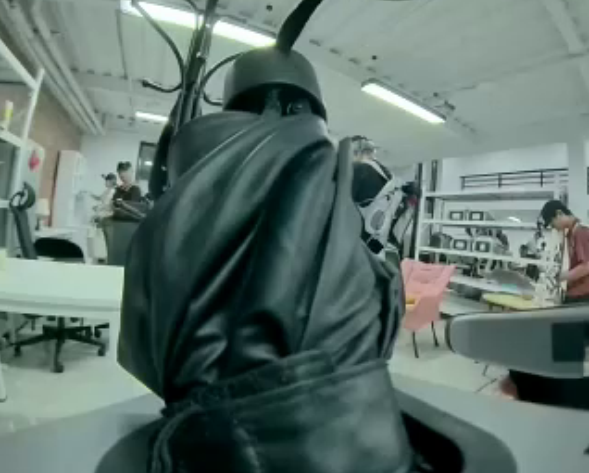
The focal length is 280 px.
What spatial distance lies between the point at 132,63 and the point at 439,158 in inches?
192.33

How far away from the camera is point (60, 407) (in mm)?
1097

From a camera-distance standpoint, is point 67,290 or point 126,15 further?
point 126,15

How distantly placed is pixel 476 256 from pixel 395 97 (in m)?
2.46

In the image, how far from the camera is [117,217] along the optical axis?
2195 mm

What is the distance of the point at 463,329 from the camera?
5.54 inches

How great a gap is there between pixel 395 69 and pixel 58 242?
359.8cm

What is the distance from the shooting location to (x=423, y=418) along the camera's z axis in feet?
0.22

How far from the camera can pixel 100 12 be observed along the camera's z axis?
194.3 cm

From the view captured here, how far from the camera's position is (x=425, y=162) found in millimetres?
4438

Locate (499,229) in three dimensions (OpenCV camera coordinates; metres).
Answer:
(2.879, -0.104, 3.420)

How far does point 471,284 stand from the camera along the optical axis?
3.52 meters

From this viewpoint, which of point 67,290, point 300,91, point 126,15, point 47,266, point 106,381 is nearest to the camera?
point 300,91

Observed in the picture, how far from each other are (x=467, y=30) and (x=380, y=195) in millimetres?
1800

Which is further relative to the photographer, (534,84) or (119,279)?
(534,84)

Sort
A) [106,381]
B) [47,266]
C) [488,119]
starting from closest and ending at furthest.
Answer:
[47,266] < [106,381] < [488,119]

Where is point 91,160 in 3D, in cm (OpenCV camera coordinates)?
(-347.3, -129.9, 411.4)

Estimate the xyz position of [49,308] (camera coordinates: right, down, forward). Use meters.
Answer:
(-0.772, 0.227, 0.704)

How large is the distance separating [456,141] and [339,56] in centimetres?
250.8

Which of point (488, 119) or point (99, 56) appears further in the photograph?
point (488, 119)

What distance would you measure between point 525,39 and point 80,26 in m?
4.26

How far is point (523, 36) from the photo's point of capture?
1642 mm

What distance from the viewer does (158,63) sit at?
299.4cm
